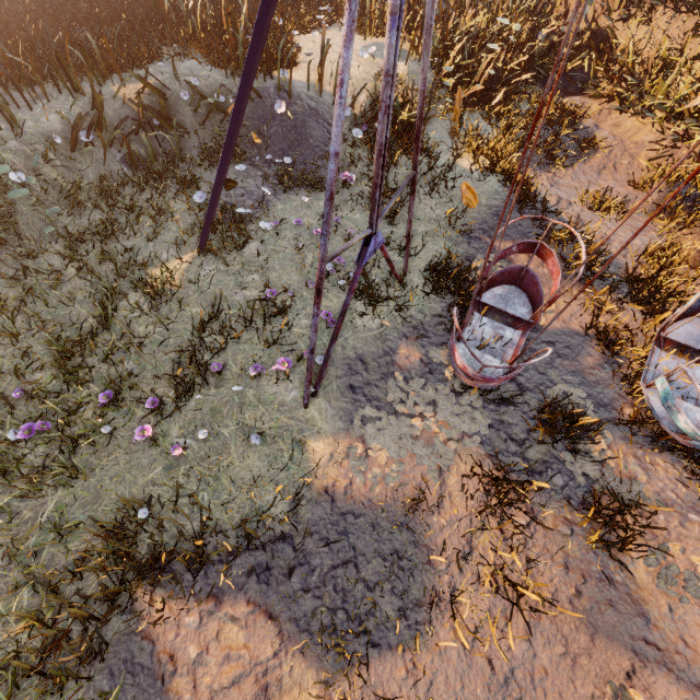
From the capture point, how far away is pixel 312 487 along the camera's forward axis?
410 cm

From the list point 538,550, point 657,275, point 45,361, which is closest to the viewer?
point 538,550

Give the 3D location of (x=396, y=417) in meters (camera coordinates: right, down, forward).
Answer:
(0.64, 0.93, 4.84)

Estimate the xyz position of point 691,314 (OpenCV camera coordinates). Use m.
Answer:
(4.90, -0.51, 5.02)

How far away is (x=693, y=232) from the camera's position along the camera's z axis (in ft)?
24.6

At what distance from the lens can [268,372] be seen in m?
4.99

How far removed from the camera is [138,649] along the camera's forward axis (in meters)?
3.22

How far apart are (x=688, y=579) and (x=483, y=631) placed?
242cm

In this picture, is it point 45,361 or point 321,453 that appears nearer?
point 321,453

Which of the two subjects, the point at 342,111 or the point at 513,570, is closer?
the point at 342,111

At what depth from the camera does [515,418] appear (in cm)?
494

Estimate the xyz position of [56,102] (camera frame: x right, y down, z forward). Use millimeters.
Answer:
(-6224, -5251, 7418)

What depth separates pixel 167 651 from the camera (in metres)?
3.22

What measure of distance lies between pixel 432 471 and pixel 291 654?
2.33 metres

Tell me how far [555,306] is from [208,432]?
19.7ft

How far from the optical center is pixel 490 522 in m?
4.11

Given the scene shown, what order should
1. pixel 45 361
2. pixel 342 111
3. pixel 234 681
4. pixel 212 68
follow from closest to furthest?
pixel 342 111 < pixel 234 681 < pixel 45 361 < pixel 212 68

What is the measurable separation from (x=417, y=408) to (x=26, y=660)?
468 cm

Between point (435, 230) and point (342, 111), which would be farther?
point (435, 230)

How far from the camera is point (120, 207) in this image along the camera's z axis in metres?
6.66

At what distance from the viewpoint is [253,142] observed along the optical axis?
27.6ft

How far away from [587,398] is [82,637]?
659 cm

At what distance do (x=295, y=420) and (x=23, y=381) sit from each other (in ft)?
12.1
